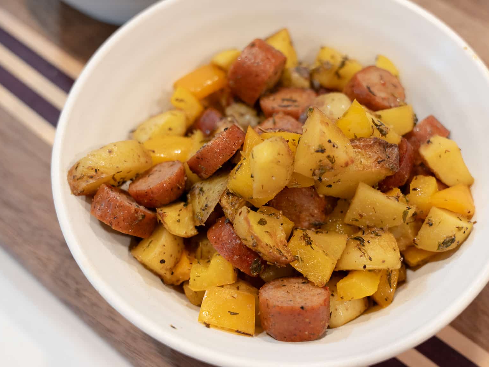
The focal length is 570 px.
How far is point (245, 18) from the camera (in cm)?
27.9
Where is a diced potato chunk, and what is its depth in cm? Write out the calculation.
Position in the image: (108, 166)
Edge pixels: (69, 182), (147, 151)
Apparent span = sqrt((147 - 69)^2 + (182 - 151)^2) = 84 px
Real span: about 3.4 cm
Distance from the camera = focal length * real span / apparent span = 570 * 3.4 / 84 = 23.1 cm
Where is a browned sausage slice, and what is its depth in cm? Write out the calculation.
Position in the image: (294, 309)
Edge pixels: (259, 300), (329, 318)
Apparent span = sqrt((329 - 259)^2 + (318 - 300)^2) = 72 px
Real span: about 2.7 cm
Distance from the camera = focal length * real span / apparent span = 570 * 2.7 / 72 = 21.4 cm
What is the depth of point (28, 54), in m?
0.328
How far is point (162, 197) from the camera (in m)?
0.231
